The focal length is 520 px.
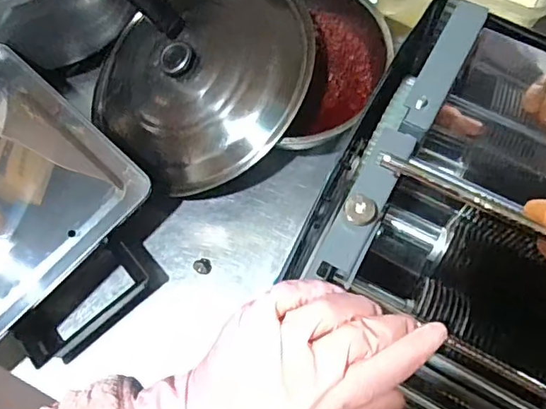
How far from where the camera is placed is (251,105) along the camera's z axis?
60.8cm

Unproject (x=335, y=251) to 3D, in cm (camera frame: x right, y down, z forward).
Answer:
(4.0, 3.0, 33.7)

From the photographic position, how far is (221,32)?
646 mm

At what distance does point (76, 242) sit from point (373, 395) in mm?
386

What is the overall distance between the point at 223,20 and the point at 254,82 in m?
0.112

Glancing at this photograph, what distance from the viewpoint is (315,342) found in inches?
11.27

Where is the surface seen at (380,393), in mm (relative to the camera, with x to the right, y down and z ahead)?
(57, 100, 284)

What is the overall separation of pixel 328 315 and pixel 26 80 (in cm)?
54.2

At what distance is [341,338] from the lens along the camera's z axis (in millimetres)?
285

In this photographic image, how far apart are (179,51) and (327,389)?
1.543 ft

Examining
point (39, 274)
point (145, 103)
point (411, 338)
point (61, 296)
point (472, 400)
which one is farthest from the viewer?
point (145, 103)

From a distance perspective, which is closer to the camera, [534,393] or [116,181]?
[534,393]

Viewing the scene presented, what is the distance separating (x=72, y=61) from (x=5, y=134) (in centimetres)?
13.6

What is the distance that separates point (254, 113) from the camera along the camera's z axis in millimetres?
607

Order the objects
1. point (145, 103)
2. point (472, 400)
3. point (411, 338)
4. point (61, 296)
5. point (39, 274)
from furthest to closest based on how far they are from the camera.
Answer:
1. point (145, 103)
2. point (61, 296)
3. point (39, 274)
4. point (472, 400)
5. point (411, 338)

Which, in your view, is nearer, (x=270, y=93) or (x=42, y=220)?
(x=270, y=93)

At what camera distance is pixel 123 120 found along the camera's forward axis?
692 mm

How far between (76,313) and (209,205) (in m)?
0.205

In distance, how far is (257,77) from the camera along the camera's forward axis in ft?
2.002

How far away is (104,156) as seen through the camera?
583 mm

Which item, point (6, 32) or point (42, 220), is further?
point (42, 220)

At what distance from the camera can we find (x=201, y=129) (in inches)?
24.51

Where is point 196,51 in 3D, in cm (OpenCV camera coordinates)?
(-9.5, -18.9, 63.6)
